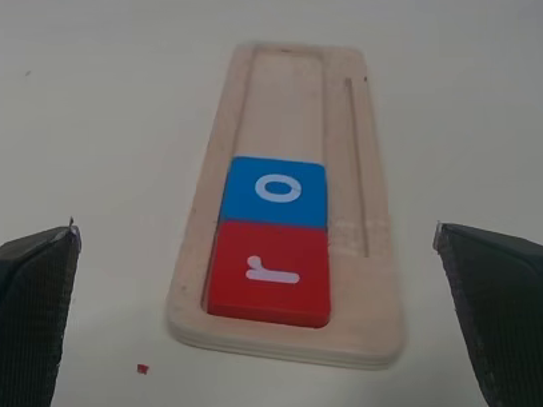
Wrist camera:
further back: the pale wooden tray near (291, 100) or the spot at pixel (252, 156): pale wooden tray near (291, 100)
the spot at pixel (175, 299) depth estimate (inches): 5.4
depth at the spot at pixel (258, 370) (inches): 5.1
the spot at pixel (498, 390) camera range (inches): 3.4
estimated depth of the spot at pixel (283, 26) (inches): 11.2
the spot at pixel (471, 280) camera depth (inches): 3.7
